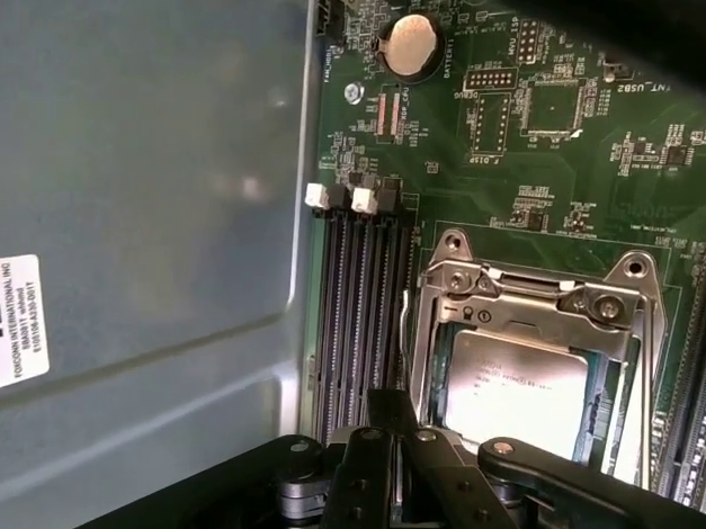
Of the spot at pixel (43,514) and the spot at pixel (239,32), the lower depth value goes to the spot at pixel (43,514).
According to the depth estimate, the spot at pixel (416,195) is 6.4 inches from the camera.
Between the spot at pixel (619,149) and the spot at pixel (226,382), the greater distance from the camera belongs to the spot at pixel (226,382).
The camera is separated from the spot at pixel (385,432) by 4.5 inches.
